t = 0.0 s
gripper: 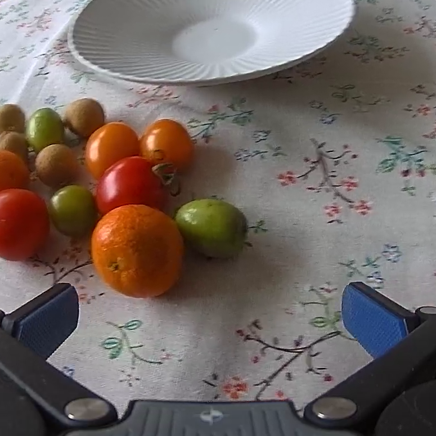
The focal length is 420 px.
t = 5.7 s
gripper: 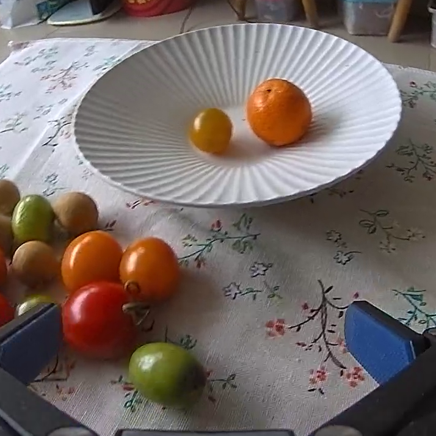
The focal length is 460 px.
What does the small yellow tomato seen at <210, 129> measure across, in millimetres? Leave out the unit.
27
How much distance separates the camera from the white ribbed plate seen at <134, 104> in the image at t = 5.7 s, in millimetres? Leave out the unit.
313
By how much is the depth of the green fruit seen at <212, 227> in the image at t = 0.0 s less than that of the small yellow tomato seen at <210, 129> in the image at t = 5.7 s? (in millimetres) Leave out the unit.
96
